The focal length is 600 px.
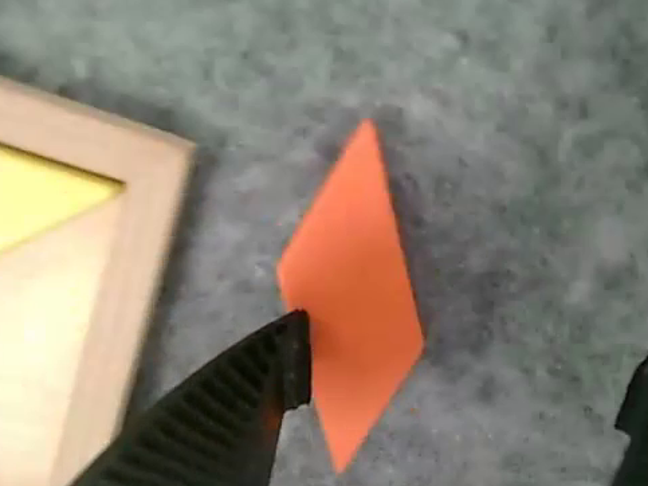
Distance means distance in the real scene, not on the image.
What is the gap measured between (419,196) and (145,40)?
6.2 cm

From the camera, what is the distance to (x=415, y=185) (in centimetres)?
12.5

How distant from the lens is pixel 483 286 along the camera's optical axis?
13.1 centimetres

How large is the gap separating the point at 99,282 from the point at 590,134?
4.07 inches

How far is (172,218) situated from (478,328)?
70 millimetres

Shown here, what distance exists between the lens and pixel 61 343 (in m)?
0.13

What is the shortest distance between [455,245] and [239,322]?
0.164ft

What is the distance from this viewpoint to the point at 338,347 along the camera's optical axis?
0.425ft

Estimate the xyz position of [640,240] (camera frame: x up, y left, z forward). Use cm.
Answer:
(0.0, -6.8, 12.7)

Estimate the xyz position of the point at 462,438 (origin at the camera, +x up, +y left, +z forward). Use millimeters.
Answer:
(-46, -33, 142)

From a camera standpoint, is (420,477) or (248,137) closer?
(248,137)

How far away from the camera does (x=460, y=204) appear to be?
0.13 m

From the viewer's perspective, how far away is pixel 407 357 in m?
0.13

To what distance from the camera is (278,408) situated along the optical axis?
10.8cm

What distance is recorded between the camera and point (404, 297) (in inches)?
4.89

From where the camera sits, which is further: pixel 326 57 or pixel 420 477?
pixel 420 477

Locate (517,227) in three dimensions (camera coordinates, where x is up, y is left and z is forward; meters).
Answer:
(0.003, -0.041, 0.127)

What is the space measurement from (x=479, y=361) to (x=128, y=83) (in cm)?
9.5

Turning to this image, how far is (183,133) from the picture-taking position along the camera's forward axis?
0.12 meters

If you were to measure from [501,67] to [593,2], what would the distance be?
0.070 ft
